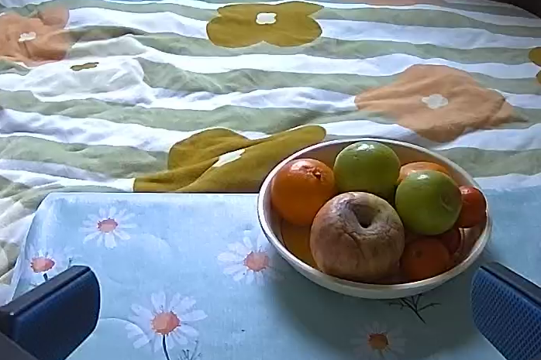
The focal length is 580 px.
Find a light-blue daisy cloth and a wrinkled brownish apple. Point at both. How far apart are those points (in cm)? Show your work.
Light-blue daisy cloth: at (208, 334), depth ~ 41.4 cm
Wrinkled brownish apple: at (355, 230), depth ~ 41.4 cm
Offset across the image ~ 13.5 cm
Depth offset = 41.4 - 41.4 = 0.0 cm
Total distance = sqrt(offset across the image**2 + depth offset**2) = sqrt(13.5**2 + 0.0**2) = 13.5 cm
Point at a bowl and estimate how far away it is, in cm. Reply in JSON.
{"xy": [476, 240], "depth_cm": 45.8}
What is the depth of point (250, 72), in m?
1.145
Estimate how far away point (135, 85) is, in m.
1.114
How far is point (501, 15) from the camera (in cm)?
144.0
